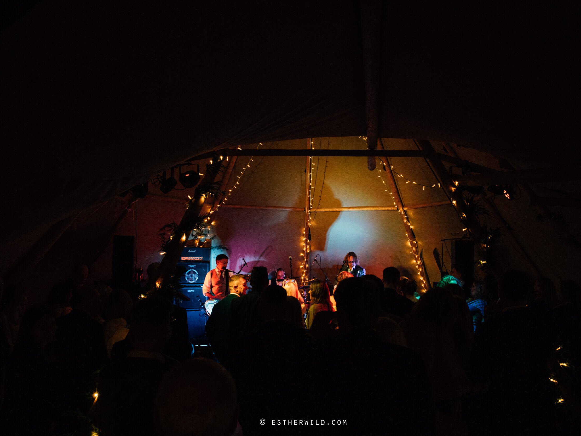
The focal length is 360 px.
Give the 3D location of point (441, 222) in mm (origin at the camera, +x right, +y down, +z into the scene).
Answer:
(3718, 110, 8823)

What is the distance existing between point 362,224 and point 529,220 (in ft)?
14.1

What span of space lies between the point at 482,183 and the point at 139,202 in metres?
6.94

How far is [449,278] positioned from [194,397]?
4.90 meters

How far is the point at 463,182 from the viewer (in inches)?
200

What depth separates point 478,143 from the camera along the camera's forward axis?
3716 mm

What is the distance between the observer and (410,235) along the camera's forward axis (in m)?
9.46

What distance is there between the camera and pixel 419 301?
2400 millimetres

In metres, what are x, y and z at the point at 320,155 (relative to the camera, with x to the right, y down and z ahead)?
(0.44, -0.91, 5.27)

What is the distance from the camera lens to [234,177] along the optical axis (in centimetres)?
925

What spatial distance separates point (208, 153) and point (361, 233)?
19.5ft

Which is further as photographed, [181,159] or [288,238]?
[288,238]

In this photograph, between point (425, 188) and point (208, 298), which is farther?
point (425, 188)

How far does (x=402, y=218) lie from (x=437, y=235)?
3.27 ft

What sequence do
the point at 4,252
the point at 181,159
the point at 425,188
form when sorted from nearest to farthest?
the point at 181,159 → the point at 4,252 → the point at 425,188

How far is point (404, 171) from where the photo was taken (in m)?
8.93

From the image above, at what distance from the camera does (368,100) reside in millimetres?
3591

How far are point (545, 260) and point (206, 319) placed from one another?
6664mm

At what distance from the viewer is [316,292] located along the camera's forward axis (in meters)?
4.14

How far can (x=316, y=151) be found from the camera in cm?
544

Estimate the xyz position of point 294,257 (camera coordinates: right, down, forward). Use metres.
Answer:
(0.12, 1.11, 10.26)

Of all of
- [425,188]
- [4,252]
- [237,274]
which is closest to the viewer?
[4,252]

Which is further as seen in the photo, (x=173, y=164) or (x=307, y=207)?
(x=307, y=207)
